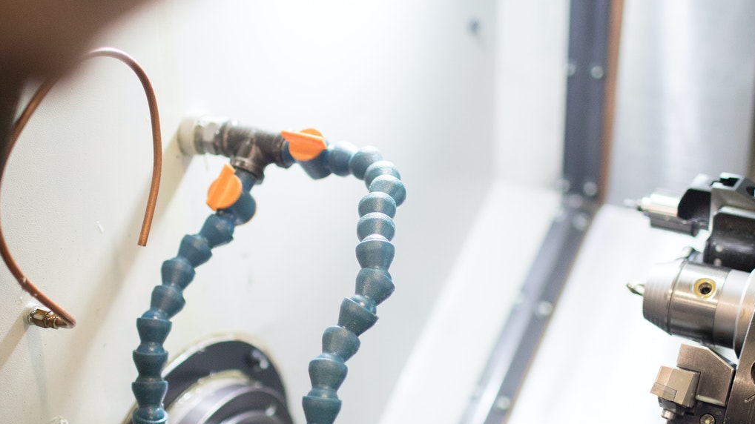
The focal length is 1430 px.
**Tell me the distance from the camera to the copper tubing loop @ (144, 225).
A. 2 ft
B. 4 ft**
B

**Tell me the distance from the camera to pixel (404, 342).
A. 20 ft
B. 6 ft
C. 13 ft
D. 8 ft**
B

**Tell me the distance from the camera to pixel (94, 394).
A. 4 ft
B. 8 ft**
A

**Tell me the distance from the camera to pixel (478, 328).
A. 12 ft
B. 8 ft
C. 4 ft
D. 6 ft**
D

